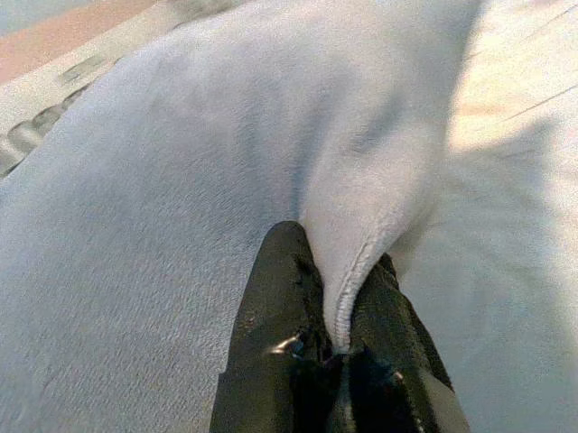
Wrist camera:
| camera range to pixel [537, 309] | 19.4 cm. |
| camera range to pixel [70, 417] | 8.3 cm. |
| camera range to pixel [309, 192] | 9.5 cm. |
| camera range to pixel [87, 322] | 9.3 cm. |
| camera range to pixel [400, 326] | 6.1 cm. |
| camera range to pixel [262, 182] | 10.6 cm. |
